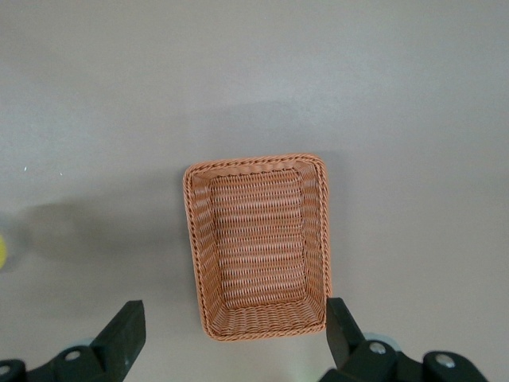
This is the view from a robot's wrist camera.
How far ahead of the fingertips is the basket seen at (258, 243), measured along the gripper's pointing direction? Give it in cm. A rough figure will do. 42 centimetres
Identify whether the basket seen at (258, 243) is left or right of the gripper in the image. right
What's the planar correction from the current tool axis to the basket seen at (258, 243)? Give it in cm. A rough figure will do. right 2 centimetres, down 9 centimetres
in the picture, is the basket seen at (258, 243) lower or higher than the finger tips higher
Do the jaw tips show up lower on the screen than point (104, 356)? no
